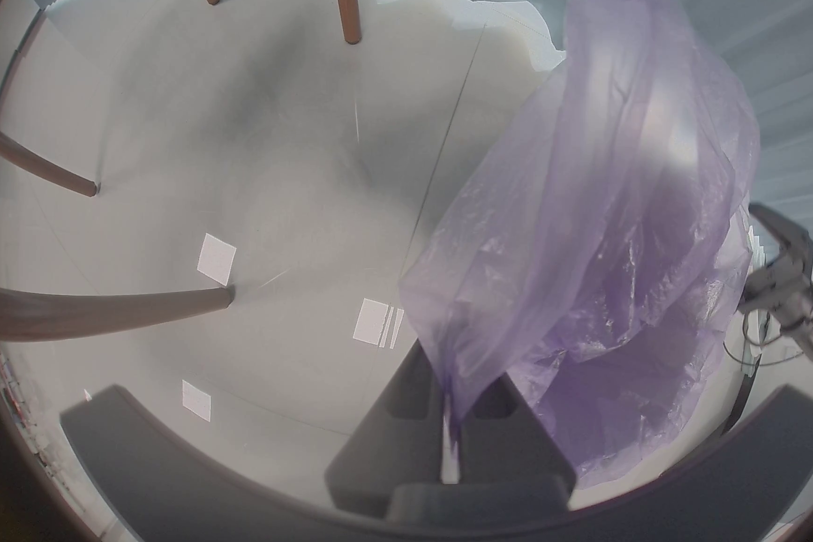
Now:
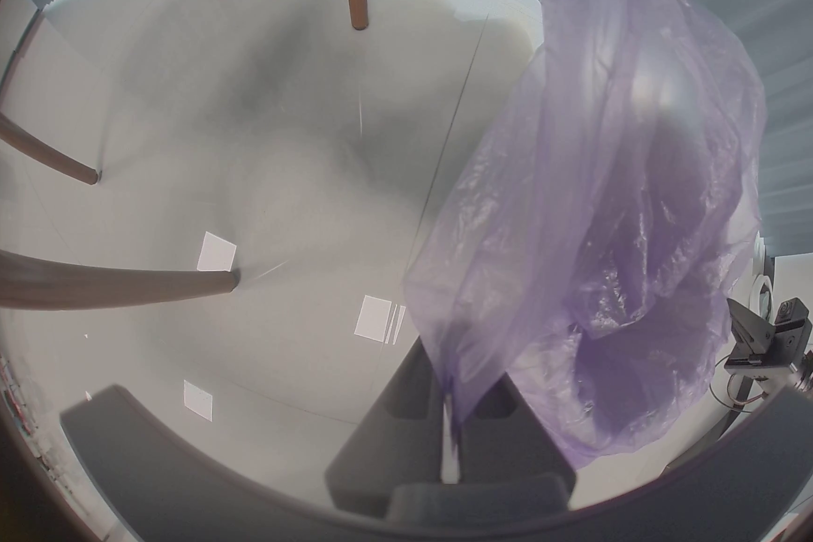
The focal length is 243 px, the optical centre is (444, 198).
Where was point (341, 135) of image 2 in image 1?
[337, 146]
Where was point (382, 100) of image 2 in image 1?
[378, 111]
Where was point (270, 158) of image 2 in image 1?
[268, 169]
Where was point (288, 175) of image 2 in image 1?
[286, 185]
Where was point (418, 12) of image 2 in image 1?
[414, 21]
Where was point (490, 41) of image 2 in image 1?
[487, 50]
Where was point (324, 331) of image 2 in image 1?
[321, 339]
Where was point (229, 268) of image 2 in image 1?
[225, 283]
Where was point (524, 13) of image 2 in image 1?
[520, 22]
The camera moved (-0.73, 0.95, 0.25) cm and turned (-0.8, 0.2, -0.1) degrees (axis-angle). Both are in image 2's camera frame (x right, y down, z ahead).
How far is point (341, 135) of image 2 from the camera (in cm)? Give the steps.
In image 1: (337, 146)
Lens distortion: small
Without the rotation = (337, 146) rotated by (0.8, -0.2, 0.1) degrees = (336, 142)
Disparity in y = 142 − 135 = 7 px, too small to triangulate
Depth ≈ 30.5 cm
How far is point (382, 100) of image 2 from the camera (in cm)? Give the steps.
In image 1: (378, 111)
Lens distortion: small
Without the rotation = (378, 111) rotated by (0.8, -0.2, 0.1) degrees = (377, 107)
Disparity in y = 107 − 100 = 7 px, too small to triangulate
Depth ≈ 32.5 cm
